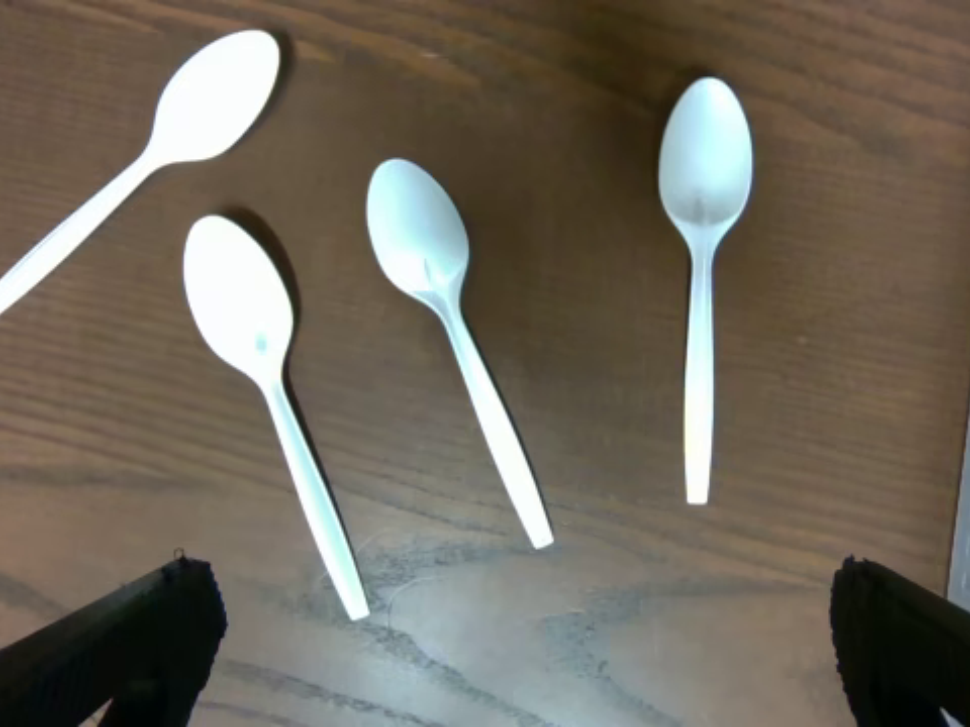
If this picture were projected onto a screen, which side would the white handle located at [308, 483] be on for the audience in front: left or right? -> left
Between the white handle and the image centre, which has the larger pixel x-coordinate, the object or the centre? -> the centre
